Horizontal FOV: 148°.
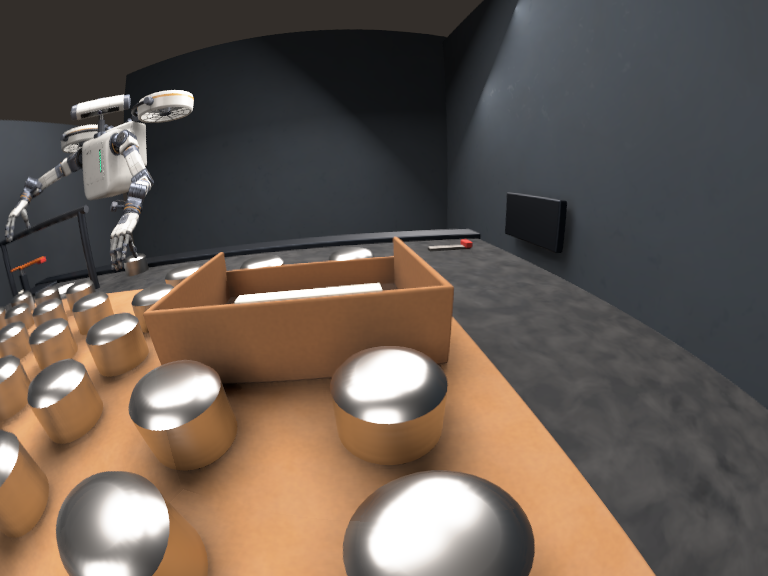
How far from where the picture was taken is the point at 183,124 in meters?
2.001

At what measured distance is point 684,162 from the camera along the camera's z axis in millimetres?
497

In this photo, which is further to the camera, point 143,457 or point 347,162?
point 347,162

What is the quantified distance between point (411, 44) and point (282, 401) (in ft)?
9.913

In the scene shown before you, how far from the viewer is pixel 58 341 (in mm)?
251

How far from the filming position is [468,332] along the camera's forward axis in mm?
395

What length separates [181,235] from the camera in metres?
2.355

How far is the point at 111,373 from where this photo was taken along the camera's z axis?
0.256m

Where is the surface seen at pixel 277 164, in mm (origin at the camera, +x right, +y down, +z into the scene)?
(-927, -1074, 2327)

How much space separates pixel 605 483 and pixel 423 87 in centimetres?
292.2

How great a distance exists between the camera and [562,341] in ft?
1.158

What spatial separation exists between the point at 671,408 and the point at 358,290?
1.205ft

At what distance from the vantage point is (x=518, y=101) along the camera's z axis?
1256mm

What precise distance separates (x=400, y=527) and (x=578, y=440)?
0.641 ft

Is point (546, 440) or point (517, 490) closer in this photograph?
point (517, 490)

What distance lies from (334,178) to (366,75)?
1008mm

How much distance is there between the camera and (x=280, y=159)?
2.317 metres

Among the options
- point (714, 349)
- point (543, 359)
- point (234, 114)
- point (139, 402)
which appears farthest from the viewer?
point (234, 114)

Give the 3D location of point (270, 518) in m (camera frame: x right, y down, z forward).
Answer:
(-0.074, 0.151, 0.144)

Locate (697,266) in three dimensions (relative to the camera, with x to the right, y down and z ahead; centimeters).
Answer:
(91.0, -6.2, 51.7)

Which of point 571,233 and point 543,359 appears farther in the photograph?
point 571,233

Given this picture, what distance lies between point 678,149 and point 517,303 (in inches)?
31.01

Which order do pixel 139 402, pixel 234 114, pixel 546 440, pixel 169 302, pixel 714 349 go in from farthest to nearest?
pixel 234 114
pixel 714 349
pixel 169 302
pixel 546 440
pixel 139 402
